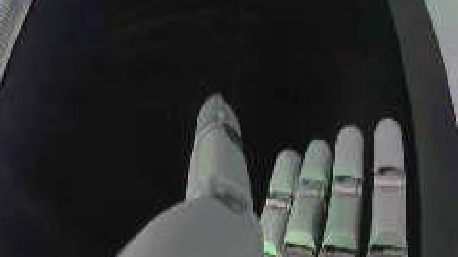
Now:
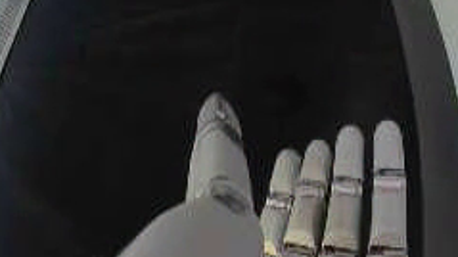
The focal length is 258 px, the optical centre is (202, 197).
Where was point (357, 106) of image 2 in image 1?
[357, 106]
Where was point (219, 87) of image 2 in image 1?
[219, 88]
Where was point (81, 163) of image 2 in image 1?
[82, 166]
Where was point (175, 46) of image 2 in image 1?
[175, 50]
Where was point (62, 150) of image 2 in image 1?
[63, 153]
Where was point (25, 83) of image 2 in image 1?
[27, 87]
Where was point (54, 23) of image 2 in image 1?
[55, 28]
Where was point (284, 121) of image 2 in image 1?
[283, 123]
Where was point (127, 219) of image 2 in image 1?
[128, 221]
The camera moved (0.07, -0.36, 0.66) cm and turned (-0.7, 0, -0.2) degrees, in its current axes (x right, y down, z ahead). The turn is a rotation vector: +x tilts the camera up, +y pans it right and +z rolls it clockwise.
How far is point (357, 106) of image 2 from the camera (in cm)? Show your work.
Same point in image 1: (357, 106)
Lens distortion: too large to triangulate
Estimated depth ≈ 52.5 cm
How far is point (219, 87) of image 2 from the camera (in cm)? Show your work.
Same point in image 1: (219, 88)
Lens distortion: too large to triangulate
Estimated depth ≈ 64.4 cm
